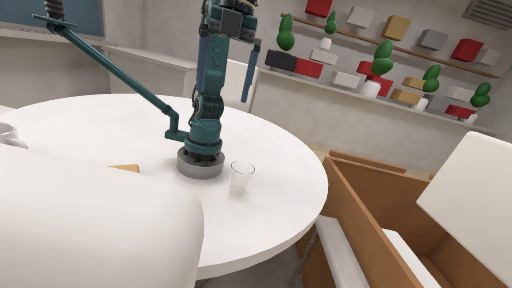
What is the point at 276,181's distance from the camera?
65.4 centimetres

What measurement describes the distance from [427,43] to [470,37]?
931 millimetres

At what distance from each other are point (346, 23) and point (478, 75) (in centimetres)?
277.5

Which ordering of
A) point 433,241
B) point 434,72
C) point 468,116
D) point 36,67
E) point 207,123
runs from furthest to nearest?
1. point 468,116
2. point 434,72
3. point 36,67
4. point 433,241
5. point 207,123

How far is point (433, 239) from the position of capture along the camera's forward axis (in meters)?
1.403

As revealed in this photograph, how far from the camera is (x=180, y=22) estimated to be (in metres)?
3.302

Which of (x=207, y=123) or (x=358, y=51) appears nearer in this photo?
(x=207, y=123)

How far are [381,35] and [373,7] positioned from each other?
0.478m

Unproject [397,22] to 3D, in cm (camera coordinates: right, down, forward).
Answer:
(225.3, -193.5, 301.6)

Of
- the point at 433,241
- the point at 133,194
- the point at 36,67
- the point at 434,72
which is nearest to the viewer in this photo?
the point at 133,194

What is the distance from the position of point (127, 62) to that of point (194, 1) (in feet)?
6.069

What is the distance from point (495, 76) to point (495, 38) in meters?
0.648

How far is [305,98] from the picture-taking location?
3.032 m

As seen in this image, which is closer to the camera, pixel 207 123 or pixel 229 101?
pixel 207 123

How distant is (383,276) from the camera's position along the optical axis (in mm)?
591

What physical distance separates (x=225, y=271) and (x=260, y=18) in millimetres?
3752

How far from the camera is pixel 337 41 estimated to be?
3360 millimetres

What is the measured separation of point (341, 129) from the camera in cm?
322.3

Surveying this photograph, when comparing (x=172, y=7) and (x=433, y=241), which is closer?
(x=433, y=241)

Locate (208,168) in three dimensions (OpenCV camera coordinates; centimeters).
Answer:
(-13.9, 7.2, 55.4)

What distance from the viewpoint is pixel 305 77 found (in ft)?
11.849

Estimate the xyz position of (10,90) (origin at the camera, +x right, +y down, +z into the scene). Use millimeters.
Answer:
(-2248, -490, 1734)

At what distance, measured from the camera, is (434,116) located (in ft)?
9.832
